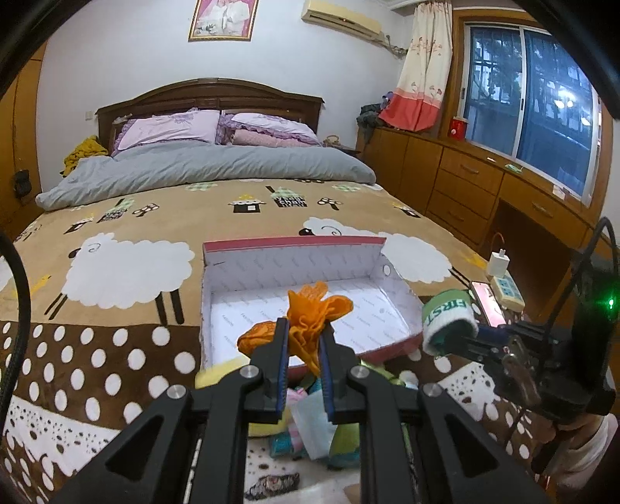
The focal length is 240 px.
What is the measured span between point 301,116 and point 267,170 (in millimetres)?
1390

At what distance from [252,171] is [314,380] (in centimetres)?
87.4

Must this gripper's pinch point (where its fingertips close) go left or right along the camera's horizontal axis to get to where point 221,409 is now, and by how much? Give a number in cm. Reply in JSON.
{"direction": "left", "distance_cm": 2.2}

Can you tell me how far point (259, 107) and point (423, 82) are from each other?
1499 millimetres

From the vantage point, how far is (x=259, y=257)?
32.4cm

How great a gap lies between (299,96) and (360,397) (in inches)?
91.92

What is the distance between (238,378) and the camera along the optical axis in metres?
0.072

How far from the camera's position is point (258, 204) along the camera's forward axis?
68.5cm

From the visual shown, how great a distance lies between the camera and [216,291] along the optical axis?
340 mm

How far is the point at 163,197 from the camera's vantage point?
2.288 feet

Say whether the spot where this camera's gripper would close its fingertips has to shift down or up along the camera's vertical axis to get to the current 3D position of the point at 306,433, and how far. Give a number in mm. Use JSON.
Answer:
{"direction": "down", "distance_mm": 100}

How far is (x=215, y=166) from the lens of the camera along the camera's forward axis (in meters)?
0.856

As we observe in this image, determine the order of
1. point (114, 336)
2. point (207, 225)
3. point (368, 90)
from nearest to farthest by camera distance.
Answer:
1. point (114, 336)
2. point (207, 225)
3. point (368, 90)

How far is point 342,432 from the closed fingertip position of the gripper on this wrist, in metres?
0.105

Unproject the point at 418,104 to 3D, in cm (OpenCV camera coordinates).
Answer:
(102.5, -138.7, 151.6)

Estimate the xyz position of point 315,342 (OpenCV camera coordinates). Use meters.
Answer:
(0.007, 0.036, 0.109)

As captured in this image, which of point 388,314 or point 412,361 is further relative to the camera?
point 388,314

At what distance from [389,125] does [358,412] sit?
2.327 meters

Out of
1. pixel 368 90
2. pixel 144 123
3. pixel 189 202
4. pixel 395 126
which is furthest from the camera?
pixel 368 90

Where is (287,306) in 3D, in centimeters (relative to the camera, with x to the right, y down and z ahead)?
(-1.8, 5.9, 33.6)

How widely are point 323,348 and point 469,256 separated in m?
0.704

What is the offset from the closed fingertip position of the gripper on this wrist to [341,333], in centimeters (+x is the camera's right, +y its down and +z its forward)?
(5.6, 5.7, 17.7)

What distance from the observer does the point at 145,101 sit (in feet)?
4.357

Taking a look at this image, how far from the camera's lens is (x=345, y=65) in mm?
1698

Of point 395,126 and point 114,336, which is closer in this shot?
point 114,336

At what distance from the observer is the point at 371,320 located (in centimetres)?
33.1

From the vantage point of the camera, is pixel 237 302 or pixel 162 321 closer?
pixel 162 321
